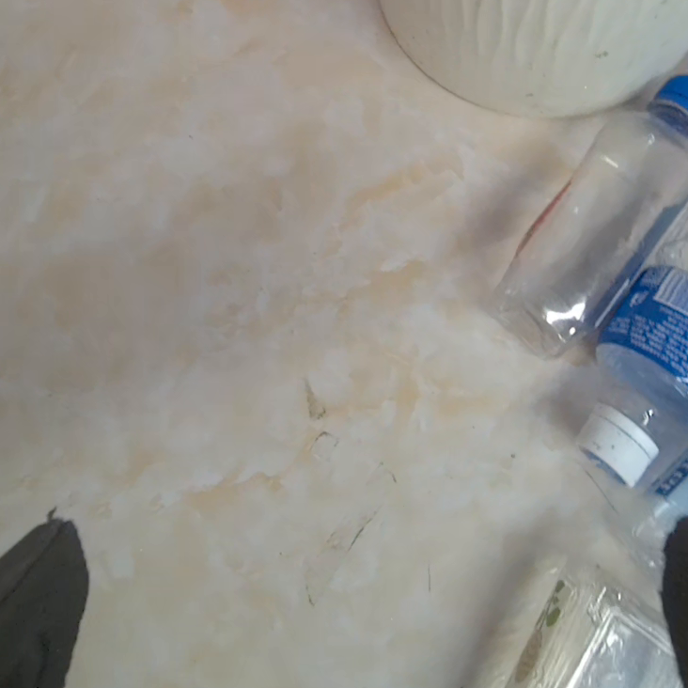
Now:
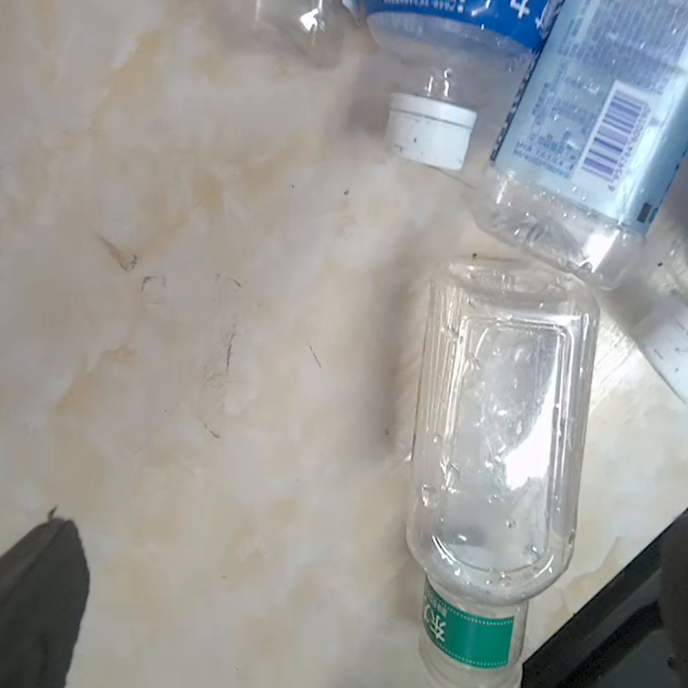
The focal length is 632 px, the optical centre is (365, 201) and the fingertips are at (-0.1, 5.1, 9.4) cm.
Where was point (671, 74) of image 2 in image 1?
out of view
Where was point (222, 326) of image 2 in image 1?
[364, 507]
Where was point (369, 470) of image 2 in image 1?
out of view
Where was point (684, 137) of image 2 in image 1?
out of view
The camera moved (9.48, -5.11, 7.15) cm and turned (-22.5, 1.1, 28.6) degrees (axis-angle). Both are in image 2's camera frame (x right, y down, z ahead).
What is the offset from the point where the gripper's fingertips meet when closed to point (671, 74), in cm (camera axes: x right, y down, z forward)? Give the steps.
Same point in image 1: out of view, so can't triangulate
Depth ≈ 19.4 cm
Right of the camera ≈ 9.4 cm
Down from the camera ≈ -3.6 cm
From the fingertips = (right, down, depth) - fingertips = (9.4, -3.6, 19.4) - (-0.1, 5.1, 9.4) = (9.5, -8.7, 10.0) cm
If I closed now, would that point be between the fingertips? no
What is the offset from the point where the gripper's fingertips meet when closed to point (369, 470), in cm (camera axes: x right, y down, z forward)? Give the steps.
Same point in image 1: out of view, so can't triangulate
Depth ≈ 27.9 cm
Right of the camera ≈ 0.2 cm
Down from the camera ≈ 11.1 cm
From the fingertips = (right, down, depth) - fingertips = (0.2, 11.1, 27.9) - (-0.1, 5.1, 9.4) = (0.3, 6.0, 18.5) cm
If I closed now, would that point be between the fingertips? no
